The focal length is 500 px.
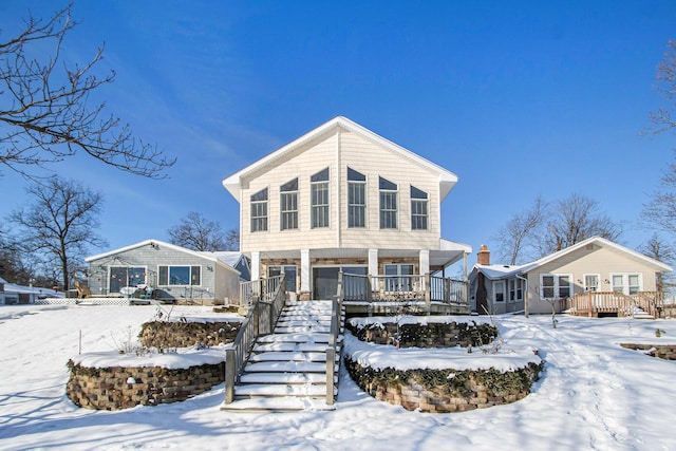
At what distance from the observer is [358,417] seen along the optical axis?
857 cm

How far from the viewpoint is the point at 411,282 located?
59.6ft

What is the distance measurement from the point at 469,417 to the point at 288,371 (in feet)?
12.0

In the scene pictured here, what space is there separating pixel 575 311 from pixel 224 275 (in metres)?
17.7

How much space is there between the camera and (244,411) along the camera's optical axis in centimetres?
888

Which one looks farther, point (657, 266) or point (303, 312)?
point (657, 266)

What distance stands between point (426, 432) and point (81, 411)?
6.61m

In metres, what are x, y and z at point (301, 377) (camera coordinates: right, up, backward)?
(-0.72, -3.01, -9.81)

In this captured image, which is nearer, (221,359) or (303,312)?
(221,359)

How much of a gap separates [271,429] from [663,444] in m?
5.73

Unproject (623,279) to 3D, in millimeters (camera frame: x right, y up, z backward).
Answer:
(13416, -2530, -23297)

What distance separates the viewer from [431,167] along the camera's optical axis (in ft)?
58.5

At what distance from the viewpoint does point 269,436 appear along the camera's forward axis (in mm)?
7645

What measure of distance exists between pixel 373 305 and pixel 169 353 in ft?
18.9

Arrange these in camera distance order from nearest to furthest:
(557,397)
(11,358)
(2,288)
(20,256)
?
(557,397) → (11,358) → (2,288) → (20,256)

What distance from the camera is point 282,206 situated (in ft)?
58.5

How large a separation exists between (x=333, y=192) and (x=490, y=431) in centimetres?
1071

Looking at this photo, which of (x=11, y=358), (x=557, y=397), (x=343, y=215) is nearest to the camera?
(x=557, y=397)

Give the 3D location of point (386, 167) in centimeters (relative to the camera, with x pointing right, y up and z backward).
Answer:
(172, 208, -1780)

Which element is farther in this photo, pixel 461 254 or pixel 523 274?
pixel 523 274

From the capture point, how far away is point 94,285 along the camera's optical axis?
2631 cm

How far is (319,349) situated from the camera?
1092 cm

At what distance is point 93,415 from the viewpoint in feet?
30.3
